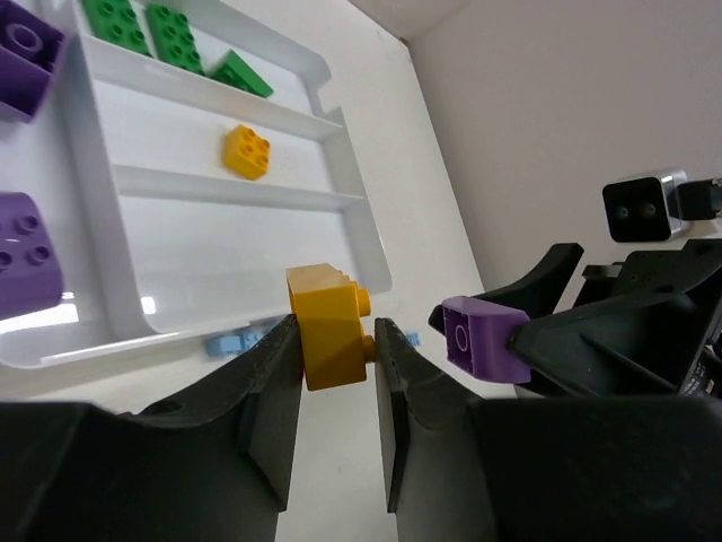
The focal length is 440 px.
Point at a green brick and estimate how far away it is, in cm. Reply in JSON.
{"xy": [169, 25], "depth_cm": 33.1}
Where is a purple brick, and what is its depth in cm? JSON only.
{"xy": [31, 277], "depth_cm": 20.8}
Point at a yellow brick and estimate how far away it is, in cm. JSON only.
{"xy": [246, 155], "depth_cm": 34.6}
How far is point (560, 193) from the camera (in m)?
0.71
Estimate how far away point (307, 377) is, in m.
0.14
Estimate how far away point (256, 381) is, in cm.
8.9
